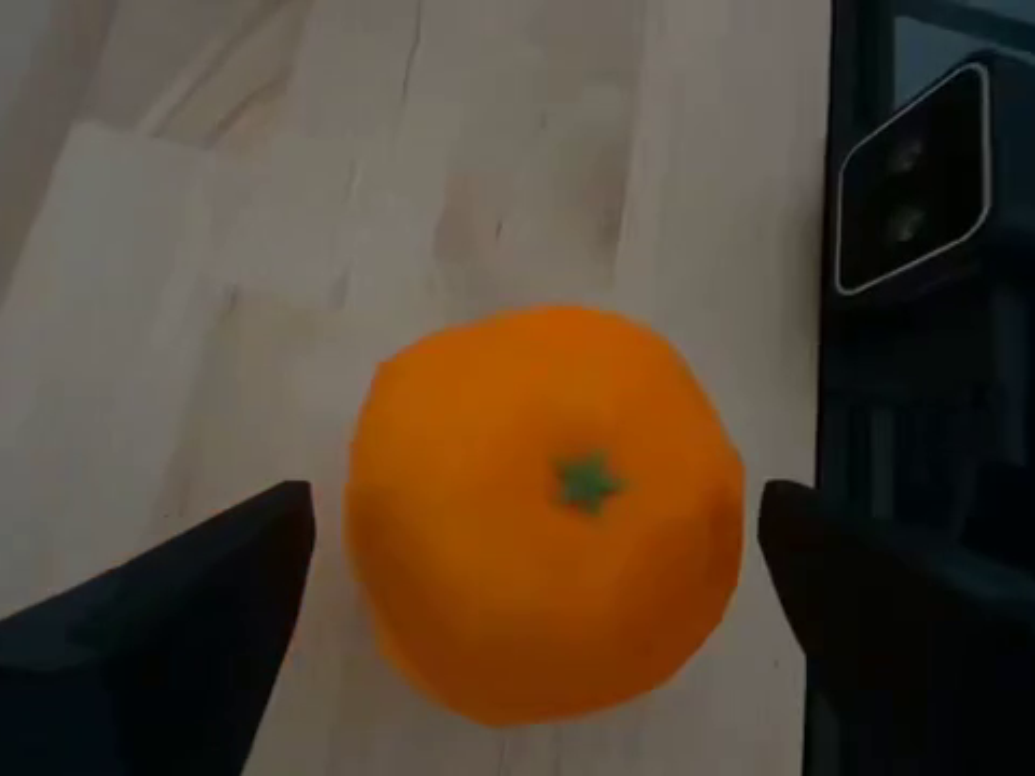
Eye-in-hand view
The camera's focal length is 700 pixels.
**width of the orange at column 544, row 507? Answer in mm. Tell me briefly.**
Width-wise, the orange at column 544, row 507 comes in at 69 mm.

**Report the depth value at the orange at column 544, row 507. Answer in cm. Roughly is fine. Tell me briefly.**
Along the camera's viewing axis, the orange at column 544, row 507 is 11 cm out.

